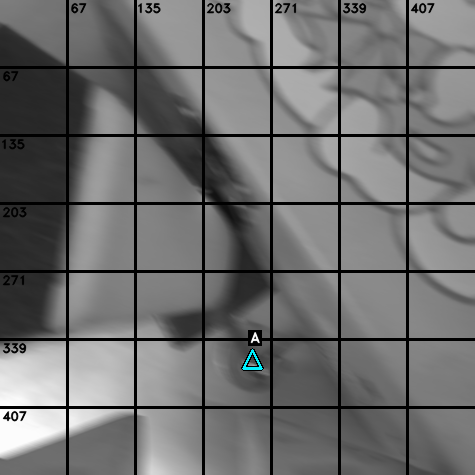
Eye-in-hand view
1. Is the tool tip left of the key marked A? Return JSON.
{"value": true}
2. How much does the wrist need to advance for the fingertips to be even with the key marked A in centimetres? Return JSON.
{"value_cm": 3.7}
